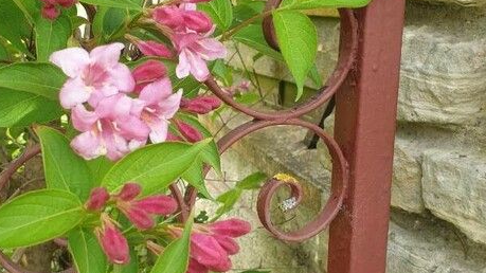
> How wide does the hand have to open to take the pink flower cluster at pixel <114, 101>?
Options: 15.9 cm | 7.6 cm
7.6 cm
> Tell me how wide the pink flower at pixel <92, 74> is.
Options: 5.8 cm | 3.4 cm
3.4 cm
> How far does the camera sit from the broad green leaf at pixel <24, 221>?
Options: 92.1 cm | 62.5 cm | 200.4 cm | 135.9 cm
62.5 cm
